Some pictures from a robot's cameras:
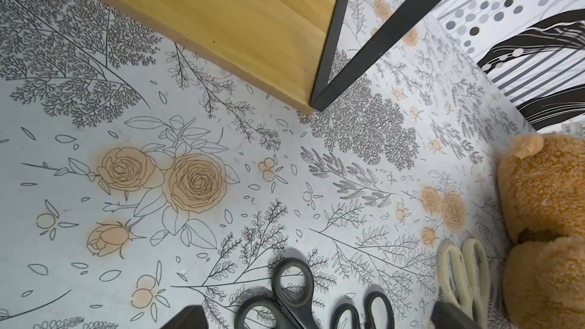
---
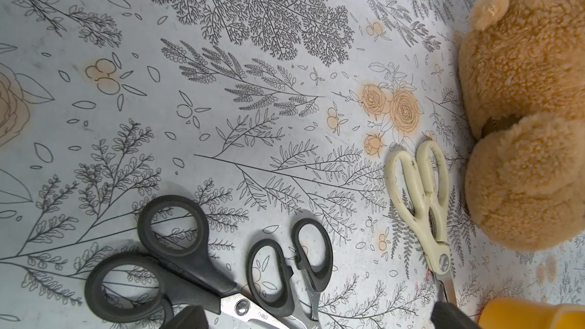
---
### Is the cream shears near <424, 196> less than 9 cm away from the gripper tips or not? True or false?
False

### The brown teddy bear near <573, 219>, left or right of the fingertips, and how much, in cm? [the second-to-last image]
28.0 to the right

